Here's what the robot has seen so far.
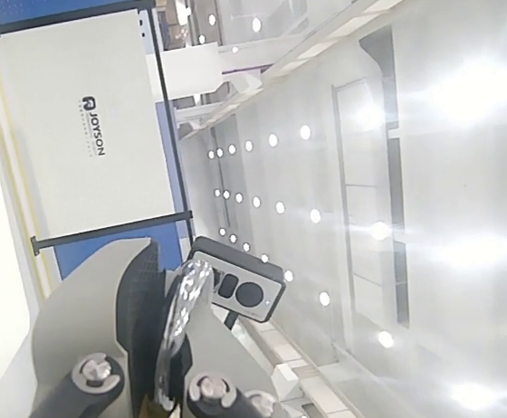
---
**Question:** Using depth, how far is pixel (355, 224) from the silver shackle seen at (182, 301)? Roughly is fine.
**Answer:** 5.9m

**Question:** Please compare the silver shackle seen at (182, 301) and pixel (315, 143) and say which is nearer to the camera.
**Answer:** the silver shackle seen at (182, 301)

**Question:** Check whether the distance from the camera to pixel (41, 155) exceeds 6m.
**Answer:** no

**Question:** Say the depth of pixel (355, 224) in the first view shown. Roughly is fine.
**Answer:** 5.9m

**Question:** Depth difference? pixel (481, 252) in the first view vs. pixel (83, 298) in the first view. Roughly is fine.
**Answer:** 3.9m

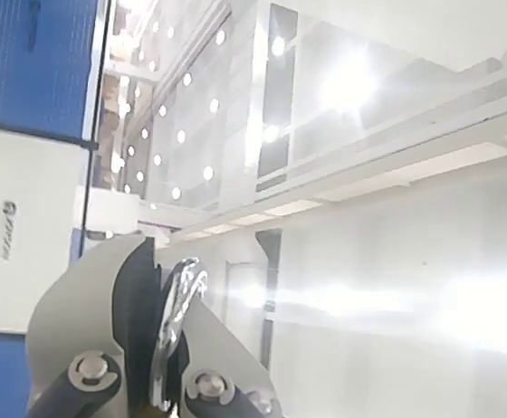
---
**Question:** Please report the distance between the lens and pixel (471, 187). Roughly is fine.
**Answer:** 3.7m

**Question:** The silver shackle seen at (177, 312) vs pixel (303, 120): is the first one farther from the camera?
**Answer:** no

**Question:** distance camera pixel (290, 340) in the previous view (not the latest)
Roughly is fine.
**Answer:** 7.9m

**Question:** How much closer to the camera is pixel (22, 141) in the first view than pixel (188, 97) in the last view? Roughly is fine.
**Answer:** 4.7m

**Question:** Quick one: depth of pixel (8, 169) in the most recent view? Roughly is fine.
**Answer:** 2.5m

